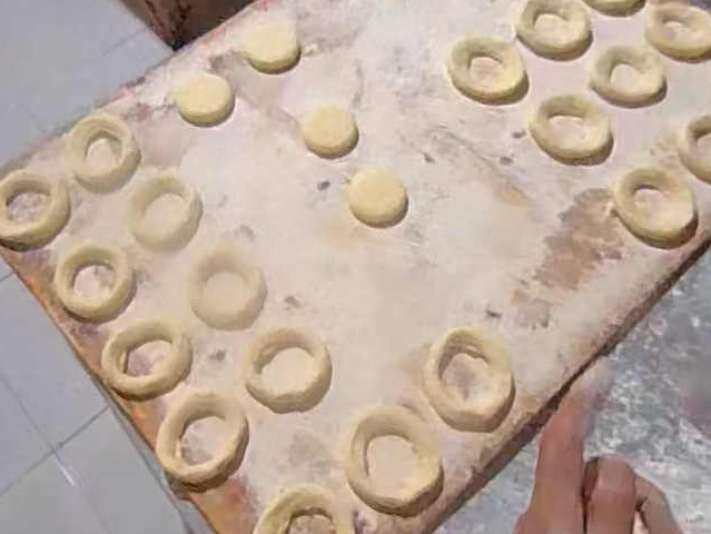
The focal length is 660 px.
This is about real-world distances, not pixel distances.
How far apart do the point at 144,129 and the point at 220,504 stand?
0.311 m

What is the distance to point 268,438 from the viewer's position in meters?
0.454

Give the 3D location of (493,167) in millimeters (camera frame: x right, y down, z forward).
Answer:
(113, -82, 553)

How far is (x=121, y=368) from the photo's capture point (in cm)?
46.7

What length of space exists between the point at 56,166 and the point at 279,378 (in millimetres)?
259

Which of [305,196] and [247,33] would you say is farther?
[247,33]

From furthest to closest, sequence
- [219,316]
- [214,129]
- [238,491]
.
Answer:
[214,129] → [219,316] → [238,491]

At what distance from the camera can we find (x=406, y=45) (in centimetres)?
59.3

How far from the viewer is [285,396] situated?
45.6cm

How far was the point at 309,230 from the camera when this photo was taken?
1.694 feet

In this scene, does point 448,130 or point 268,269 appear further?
point 448,130

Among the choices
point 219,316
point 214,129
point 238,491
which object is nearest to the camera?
point 238,491

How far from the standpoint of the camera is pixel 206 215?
519mm

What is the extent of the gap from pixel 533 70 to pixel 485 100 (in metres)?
0.053

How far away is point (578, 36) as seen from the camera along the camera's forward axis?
605mm

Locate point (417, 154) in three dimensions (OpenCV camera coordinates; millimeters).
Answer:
(51, -94, 552)

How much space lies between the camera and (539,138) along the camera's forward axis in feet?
1.847

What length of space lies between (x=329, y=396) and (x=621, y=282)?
0.236 meters

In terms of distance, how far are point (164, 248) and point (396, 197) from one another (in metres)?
0.187

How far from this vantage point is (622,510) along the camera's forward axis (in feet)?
1.003

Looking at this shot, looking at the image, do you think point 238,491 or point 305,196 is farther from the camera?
point 305,196

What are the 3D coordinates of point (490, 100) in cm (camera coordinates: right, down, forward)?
(11.5, -14.4, 57.6)

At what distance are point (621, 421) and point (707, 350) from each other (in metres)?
0.088
